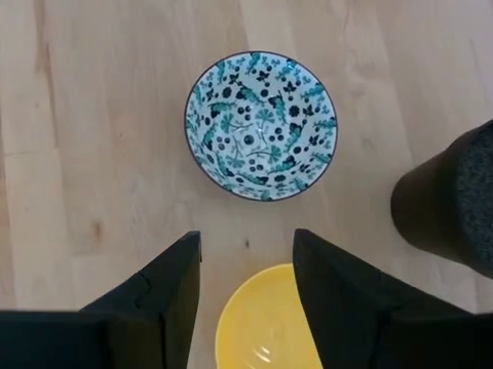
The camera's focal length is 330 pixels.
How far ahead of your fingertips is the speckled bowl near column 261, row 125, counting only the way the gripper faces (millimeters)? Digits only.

207

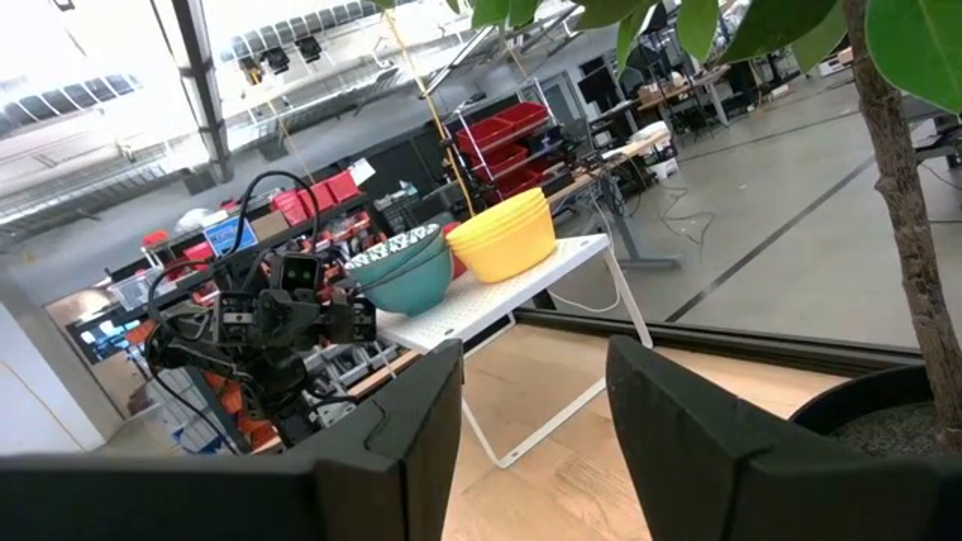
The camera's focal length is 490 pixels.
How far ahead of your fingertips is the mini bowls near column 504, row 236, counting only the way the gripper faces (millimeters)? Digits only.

379

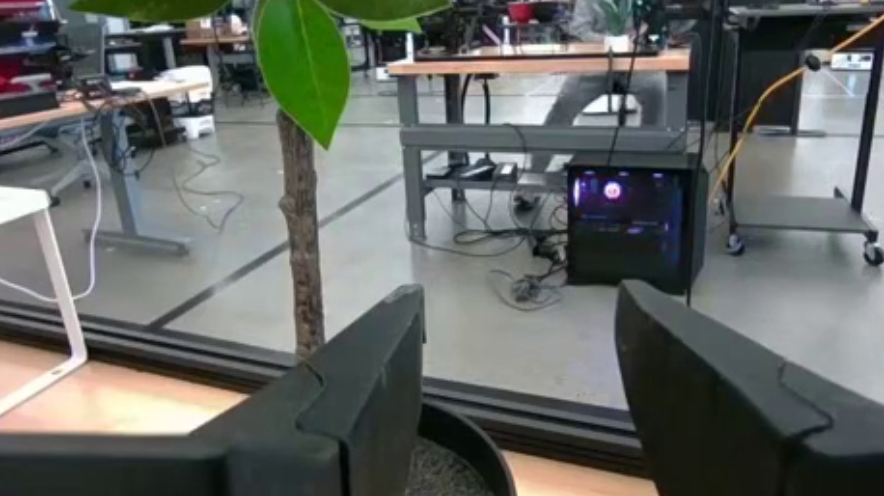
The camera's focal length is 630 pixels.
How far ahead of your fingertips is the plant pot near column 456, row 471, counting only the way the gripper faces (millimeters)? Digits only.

91

